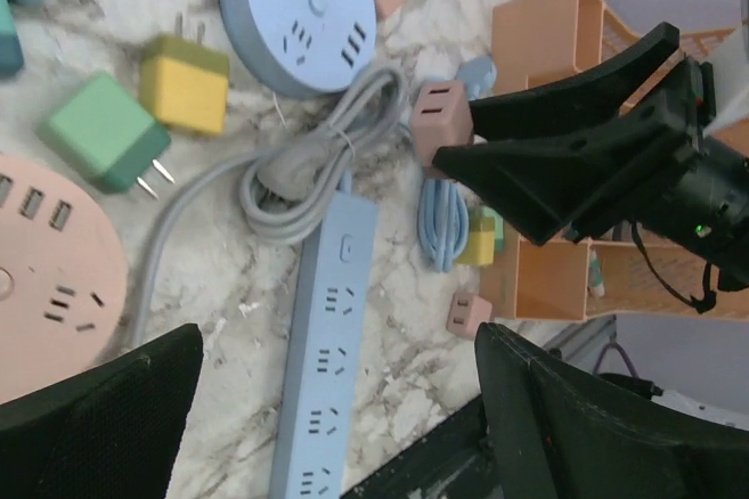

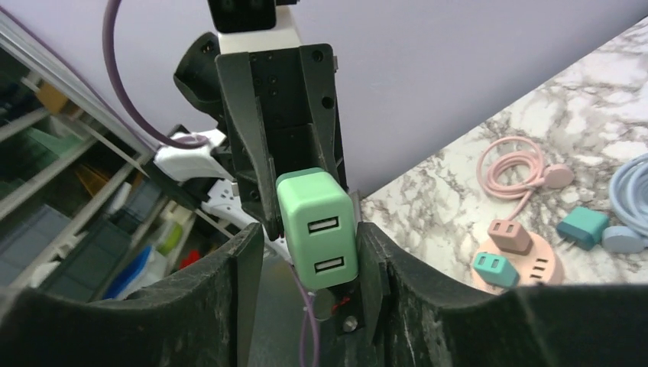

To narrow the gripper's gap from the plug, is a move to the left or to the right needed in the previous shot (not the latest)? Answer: left
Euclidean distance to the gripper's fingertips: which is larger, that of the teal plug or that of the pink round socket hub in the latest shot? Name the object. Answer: pink round socket hub
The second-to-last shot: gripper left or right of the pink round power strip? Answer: right
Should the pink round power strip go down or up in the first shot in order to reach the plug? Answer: up
